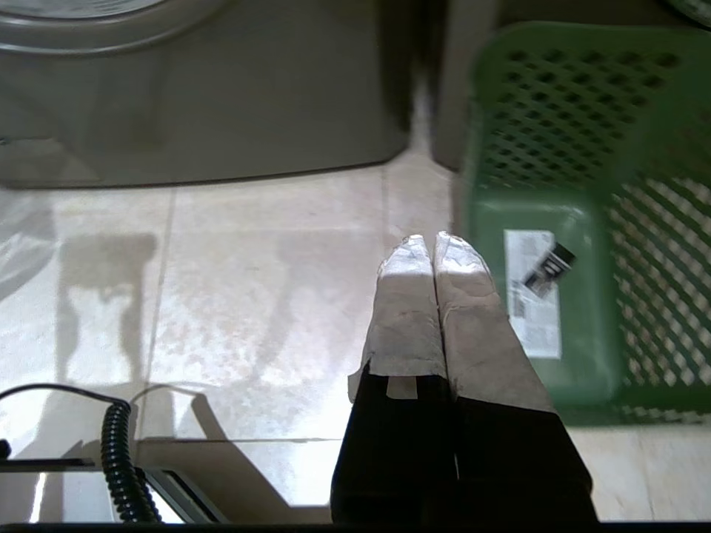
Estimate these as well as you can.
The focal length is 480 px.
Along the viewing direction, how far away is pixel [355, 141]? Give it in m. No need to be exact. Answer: 0.68 m
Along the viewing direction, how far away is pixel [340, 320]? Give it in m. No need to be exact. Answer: 0.68 m
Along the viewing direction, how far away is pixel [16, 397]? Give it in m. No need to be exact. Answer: 0.68 m
